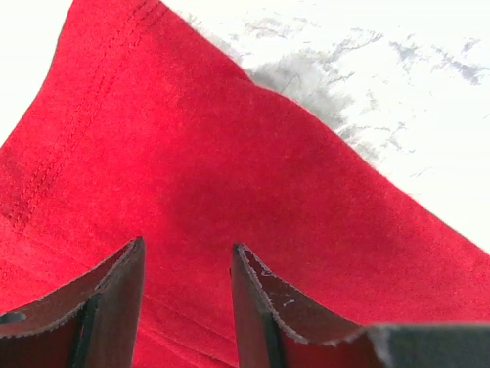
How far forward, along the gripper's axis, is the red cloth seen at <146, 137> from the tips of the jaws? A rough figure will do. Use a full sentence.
The red cloth seen at <146, 137> lies ahead of the gripper tips, along the gripper axis, by 0.04 meters.
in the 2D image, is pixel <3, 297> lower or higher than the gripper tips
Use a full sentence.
Pixel <3, 297> is lower in the 2D image.
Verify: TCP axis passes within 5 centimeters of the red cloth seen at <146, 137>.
yes
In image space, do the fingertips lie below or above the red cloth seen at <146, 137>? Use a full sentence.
In the picture, the fingertips are below the red cloth seen at <146, 137>.
